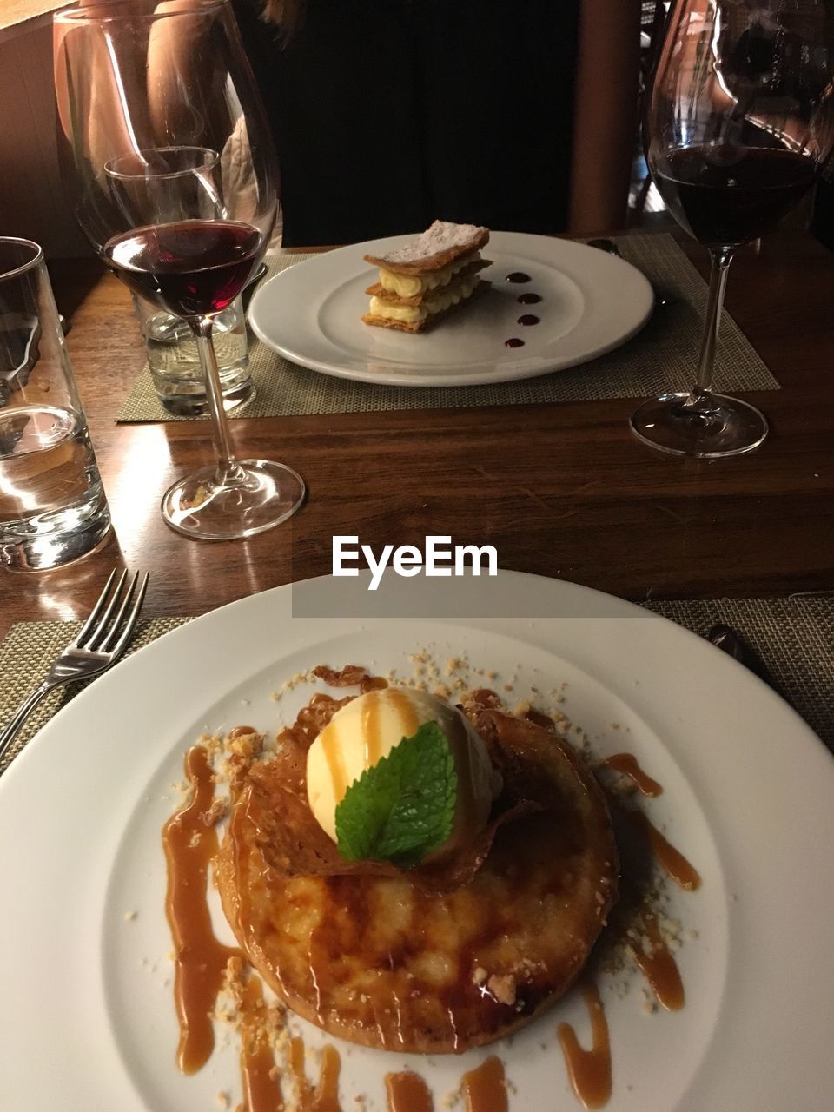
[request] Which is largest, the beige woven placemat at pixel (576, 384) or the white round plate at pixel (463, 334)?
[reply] The beige woven placemat
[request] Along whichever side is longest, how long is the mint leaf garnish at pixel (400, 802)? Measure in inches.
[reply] 2.1 inches
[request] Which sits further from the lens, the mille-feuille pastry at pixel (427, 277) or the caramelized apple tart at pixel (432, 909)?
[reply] The mille-feuille pastry
